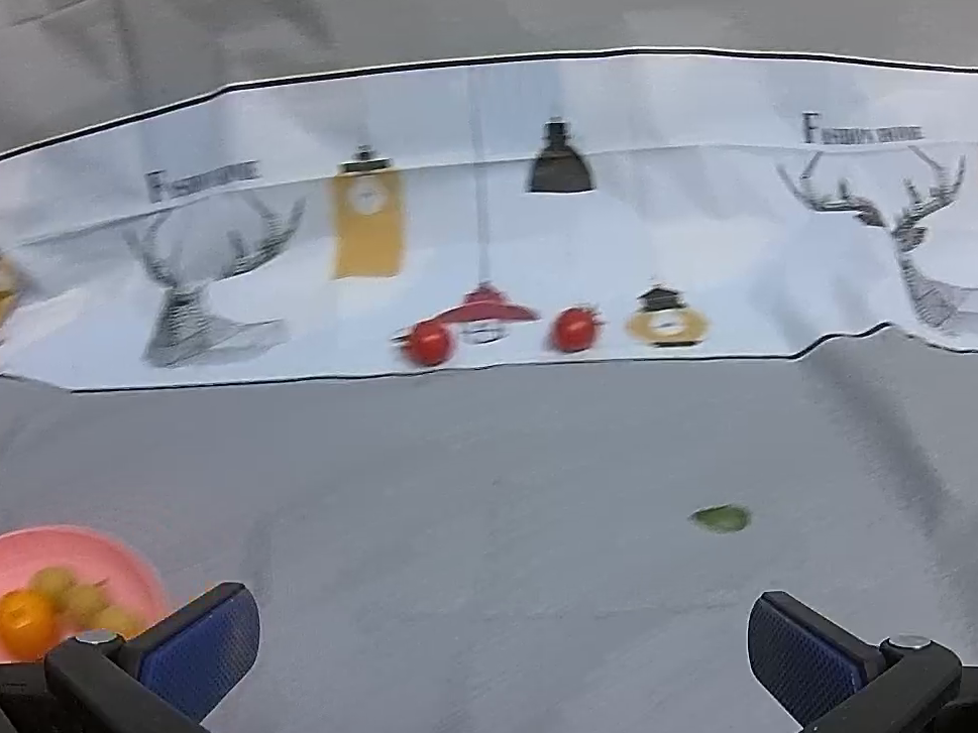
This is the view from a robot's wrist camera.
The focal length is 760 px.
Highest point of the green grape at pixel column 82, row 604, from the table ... 1 inch
